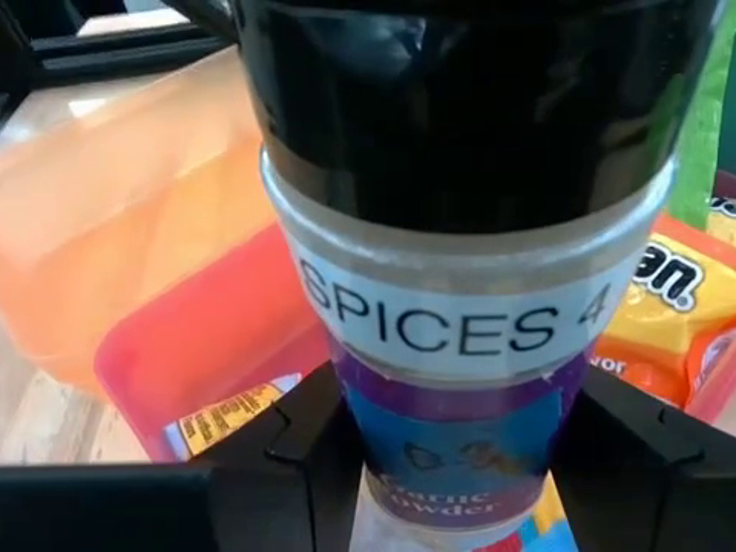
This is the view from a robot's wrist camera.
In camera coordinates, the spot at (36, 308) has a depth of thirty-two centimetres.
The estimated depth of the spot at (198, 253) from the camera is thirty-three centimetres.
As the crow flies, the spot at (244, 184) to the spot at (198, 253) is seven centimetres.
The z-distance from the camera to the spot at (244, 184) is thirty-seven centimetres.
